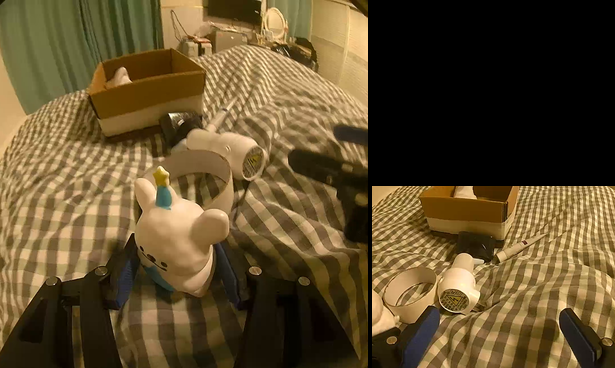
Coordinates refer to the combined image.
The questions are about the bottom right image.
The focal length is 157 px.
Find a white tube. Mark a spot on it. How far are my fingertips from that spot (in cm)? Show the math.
Where the fingertips would meet: pixel (501, 307), depth ≈ 12.9 cm
White tube: pixel (515, 248), depth ≈ 30.8 cm
Forward = object depth - fingertip depth = 30.8 - 12.9 = 17.9 cm
Right of the fingertips ≈ 2.8 cm
Down from the fingertips ≈ -6.7 cm
Total distance = sqrt(forward^2 + right^2 + down^2) = sqrt(17.9^2 + 2.8^2 + (-6.7)^2) = 19.3 cm
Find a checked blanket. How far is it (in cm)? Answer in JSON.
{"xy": [576, 284], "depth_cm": 14.9}
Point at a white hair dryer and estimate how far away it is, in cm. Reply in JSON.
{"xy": [459, 286], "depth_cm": 16.2}
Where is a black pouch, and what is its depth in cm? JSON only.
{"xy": [476, 247], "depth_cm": 28.8}
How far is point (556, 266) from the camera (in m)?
0.194
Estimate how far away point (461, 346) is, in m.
0.126
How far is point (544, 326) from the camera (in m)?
0.121
